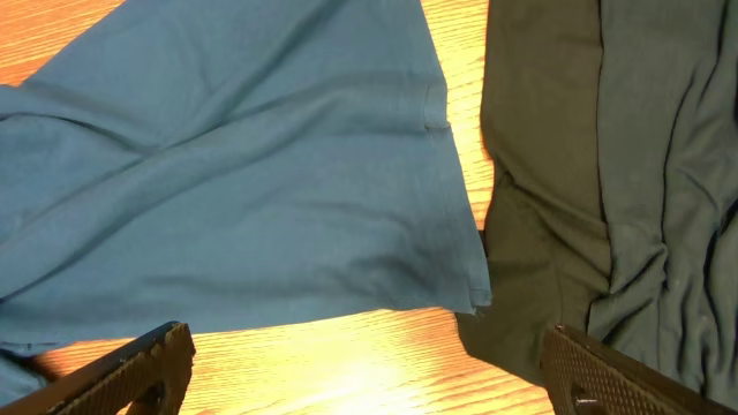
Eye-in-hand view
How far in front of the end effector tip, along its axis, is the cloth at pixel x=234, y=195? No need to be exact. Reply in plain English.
0.26 m along the approach axis.

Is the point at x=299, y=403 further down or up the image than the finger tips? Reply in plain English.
In the image, the point at x=299, y=403 appears further down.

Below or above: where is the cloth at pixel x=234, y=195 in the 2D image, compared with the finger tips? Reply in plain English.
In the 2D image, the cloth at pixel x=234, y=195 is above the finger tips.

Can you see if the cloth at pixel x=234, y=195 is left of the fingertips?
yes

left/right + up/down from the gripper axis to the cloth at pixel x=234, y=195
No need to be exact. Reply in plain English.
It's 0.13 m to the left and 0.07 m down in the gripper's frame.

